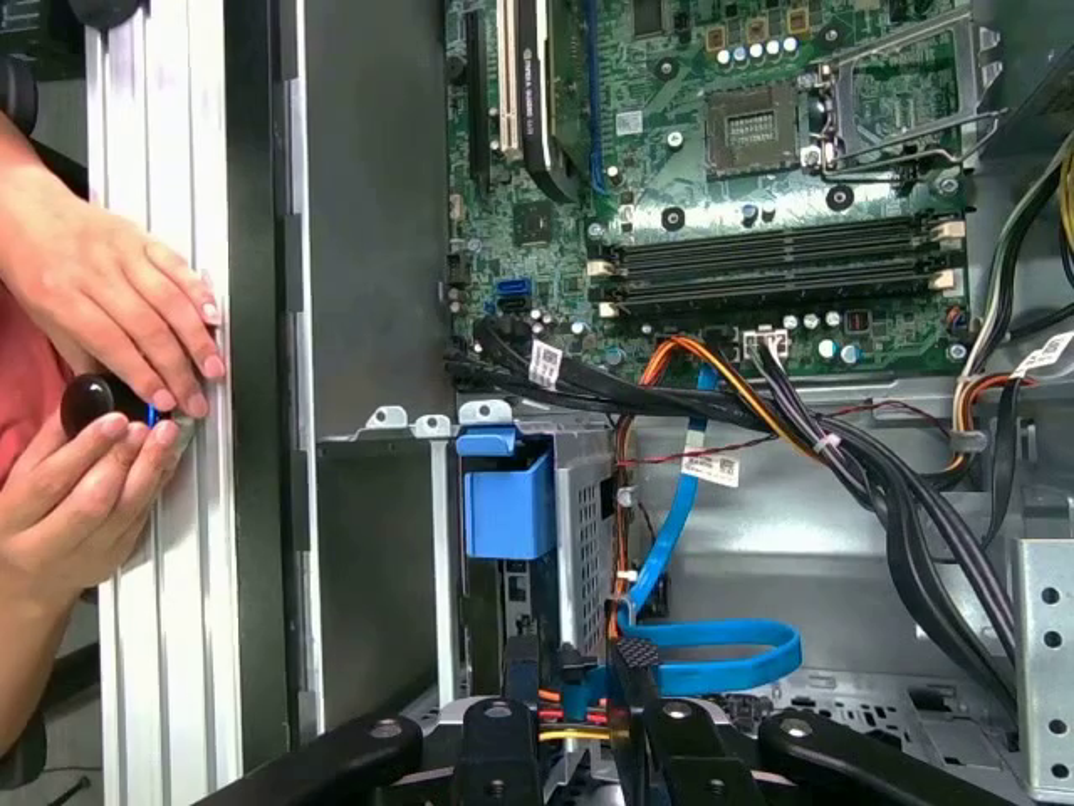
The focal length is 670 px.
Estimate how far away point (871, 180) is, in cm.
29.7
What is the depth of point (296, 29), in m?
0.216
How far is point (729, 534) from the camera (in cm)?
33.5
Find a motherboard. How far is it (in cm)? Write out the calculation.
Position in the image: (662, 180)
Edge pixels: (450, 188), (965, 188)
Size in the image = 965 - 450 = 515 px
Real size ≈ 24.8 cm
Depth = focal length * real size / size in the image = 670 * 24.8 / 515 = 32.3 cm
